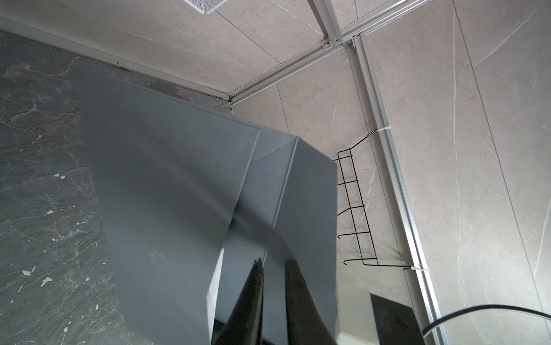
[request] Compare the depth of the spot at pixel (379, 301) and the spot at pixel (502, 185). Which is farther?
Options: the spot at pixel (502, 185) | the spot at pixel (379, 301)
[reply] the spot at pixel (502, 185)
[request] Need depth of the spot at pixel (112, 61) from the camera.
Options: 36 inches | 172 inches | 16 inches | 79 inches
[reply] 16 inches
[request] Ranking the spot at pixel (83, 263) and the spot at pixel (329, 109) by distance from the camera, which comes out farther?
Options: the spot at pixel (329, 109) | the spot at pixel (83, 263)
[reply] the spot at pixel (329, 109)
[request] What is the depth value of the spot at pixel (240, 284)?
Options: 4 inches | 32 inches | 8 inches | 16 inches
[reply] 4 inches
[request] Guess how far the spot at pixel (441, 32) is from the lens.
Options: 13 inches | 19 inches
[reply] 19 inches
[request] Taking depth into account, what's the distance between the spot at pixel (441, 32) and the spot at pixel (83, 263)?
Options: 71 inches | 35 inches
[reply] 35 inches
